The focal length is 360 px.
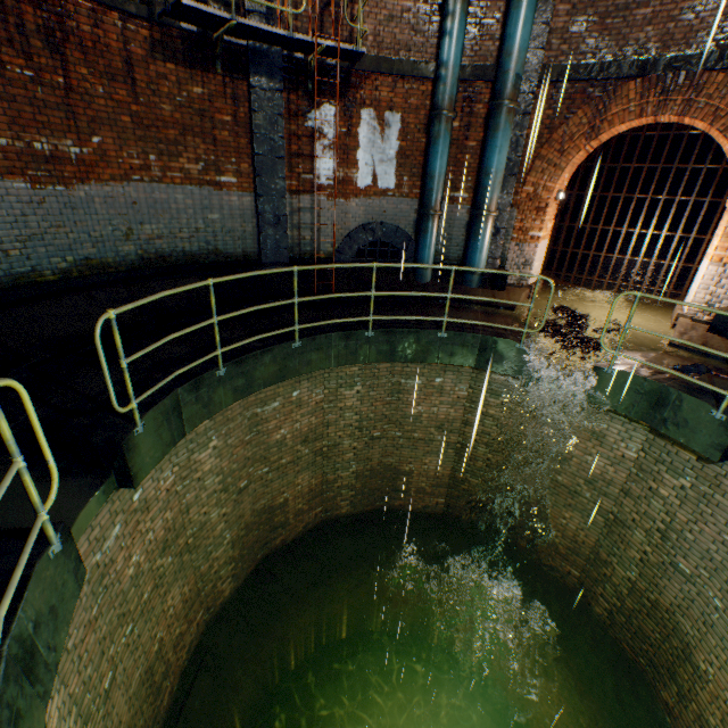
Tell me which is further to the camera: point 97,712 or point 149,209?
point 149,209

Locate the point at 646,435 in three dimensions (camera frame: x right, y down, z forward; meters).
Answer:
(4.69, 1.18, 6.04)

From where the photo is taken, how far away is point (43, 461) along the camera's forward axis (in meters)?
3.72

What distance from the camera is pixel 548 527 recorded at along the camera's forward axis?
7832 millimetres

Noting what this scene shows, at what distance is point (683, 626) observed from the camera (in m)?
5.74

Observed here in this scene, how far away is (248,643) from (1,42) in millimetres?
11463

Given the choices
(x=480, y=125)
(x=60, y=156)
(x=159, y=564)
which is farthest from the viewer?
(x=480, y=125)

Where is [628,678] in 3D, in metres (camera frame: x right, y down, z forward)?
(4.88, 5.81, 6.72)

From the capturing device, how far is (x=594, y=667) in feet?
24.3

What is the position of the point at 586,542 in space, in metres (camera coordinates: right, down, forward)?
(4.44, 3.56, 7.27)

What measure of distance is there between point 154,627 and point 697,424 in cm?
811

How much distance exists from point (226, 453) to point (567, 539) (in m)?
7.03

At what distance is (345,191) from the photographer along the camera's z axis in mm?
8883

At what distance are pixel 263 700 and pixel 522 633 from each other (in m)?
7.15

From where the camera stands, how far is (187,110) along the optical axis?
22.5 ft

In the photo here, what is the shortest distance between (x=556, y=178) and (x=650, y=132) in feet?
11.2

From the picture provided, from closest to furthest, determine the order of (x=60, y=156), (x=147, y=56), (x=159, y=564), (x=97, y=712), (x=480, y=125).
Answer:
1. (x=97, y=712)
2. (x=159, y=564)
3. (x=60, y=156)
4. (x=147, y=56)
5. (x=480, y=125)

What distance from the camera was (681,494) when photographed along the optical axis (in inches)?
221

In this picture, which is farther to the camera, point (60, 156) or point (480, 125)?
point (480, 125)

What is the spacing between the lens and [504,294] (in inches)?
358

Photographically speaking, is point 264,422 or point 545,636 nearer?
point 264,422

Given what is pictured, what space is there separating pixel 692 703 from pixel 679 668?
16.1 inches

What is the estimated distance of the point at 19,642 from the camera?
2.09 m
